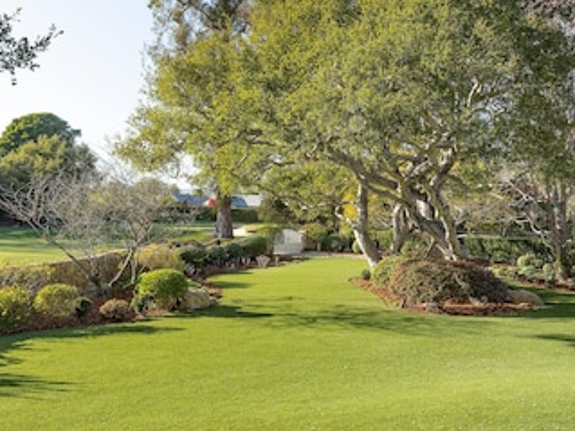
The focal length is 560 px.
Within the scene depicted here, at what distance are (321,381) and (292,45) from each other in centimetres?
828

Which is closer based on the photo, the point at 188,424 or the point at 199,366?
the point at 188,424

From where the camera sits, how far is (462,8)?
11.4 m

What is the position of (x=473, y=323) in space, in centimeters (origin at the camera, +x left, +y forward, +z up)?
(-431, 1280, -249)

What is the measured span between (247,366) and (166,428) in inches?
110

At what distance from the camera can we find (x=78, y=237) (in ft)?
51.7

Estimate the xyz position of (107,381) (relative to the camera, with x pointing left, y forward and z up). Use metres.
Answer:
(2.42, 8.63, -2.26)

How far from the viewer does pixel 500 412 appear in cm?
587

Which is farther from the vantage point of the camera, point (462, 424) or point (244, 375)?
point (244, 375)

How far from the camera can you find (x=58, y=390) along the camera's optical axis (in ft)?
27.0

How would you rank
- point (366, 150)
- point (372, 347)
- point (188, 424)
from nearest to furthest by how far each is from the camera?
point (188, 424) → point (372, 347) → point (366, 150)

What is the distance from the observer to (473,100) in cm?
1310

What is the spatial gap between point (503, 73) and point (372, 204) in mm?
17572

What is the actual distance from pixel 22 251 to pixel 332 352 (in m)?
17.2

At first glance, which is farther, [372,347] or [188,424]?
[372,347]

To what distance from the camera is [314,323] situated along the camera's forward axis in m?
12.6

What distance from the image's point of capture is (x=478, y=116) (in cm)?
1303

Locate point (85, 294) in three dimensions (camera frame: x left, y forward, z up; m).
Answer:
(5.15, 16.13, -1.99)

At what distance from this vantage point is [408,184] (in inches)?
642

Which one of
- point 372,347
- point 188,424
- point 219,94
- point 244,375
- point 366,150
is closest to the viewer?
point 188,424

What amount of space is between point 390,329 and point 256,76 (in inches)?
257

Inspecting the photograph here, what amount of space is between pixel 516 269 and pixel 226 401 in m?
17.9

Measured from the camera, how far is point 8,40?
636 centimetres
